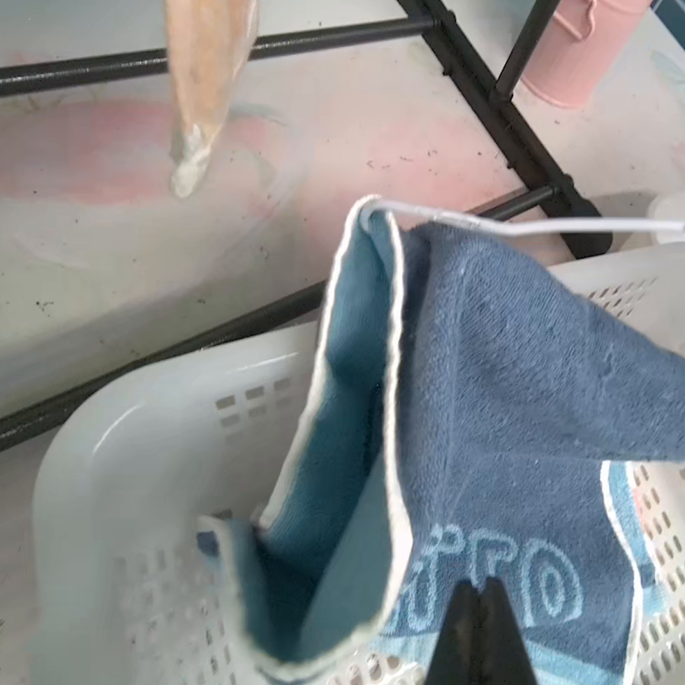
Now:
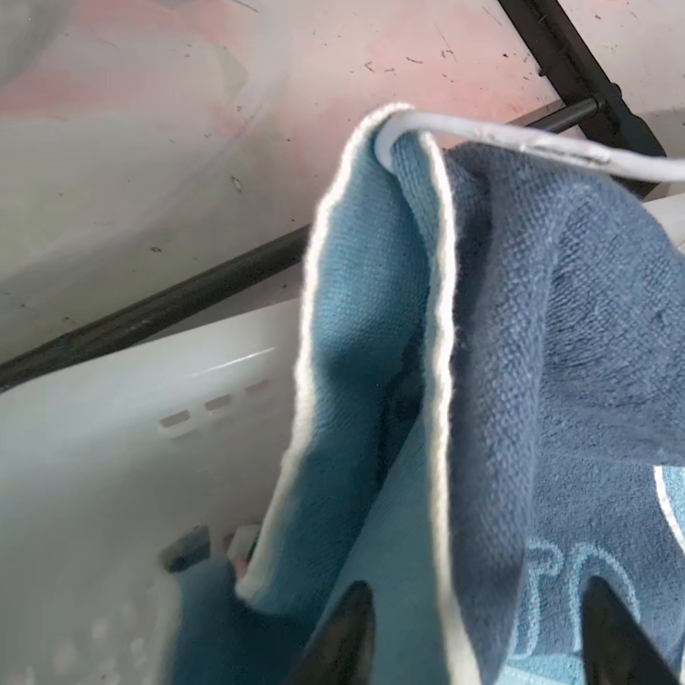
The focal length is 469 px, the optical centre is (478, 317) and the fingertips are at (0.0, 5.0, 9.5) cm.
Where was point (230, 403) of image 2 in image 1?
[262, 395]
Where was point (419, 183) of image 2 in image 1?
[384, 241]
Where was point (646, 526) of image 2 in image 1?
[593, 530]
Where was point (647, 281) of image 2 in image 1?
[540, 306]
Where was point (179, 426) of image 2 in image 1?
[227, 409]
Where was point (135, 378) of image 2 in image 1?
[201, 369]
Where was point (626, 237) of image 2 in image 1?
[522, 277]
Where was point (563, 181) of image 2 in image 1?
[473, 241]
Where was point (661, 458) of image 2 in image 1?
[583, 451]
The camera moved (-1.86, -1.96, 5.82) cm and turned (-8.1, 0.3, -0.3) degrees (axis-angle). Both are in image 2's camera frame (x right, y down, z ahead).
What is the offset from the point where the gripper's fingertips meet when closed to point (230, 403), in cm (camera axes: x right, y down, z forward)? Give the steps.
In image 1: (262, 395)
Lens distortion: small
Without the rotation = (262, 395) rotated by (8.1, -0.3, 0.3) degrees = (262, 327)
Disparity in y = 327 - 403 = -76 px
Pixels from centre = 327 - 317 = 10 px
Depth = (focal length · move down - pixels from centre · move ahead) / disparity = (469 · (-1.96) - 10 · 5.82) / (-76) = (-919.24 - 58.2) / (-76) = -977.44 / (-76) = 12.9 cm
Right of the camera ≈ -6.8 cm
Down from the camera ≈ 2.2 cm
Offset = (right, down, depth) - fingertips = (-6.8, 2.2, 12.9) - (0.0, 5.0, 9.5) = (-6.8, -2.8, 3.4) cm
Between the fingers? no
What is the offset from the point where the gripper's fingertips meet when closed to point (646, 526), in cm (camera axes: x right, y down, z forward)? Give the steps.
In image 1: (593, 530)
Lens distortion: small
Without the rotation = (593, 530) rotated by (8.1, -0.3, 0.3) degrees = (584, 455)
Disparity in y = 455 - 526 = -71 px
Pixels from centre = 455 - 317 = 138 px
Depth = (focal length · move down - pixels from centre · move ahead) / disparity = (469 · (-1.96) - 138 · 5.82) / (-71) = (-919.24 - 803.16) / (-71) = -1722.4 / (-71) = 24.3 cm
Right of the camera ≈ 8.7 cm
Down from the camera ≈ 10.1 cm
Offset = (right, down, depth) - fingertips = (8.7, 10.1, 24.3) - (0.0, 5.0, 9.5) = (8.7, 5.1, 14.8) cm
Between the fingers? no
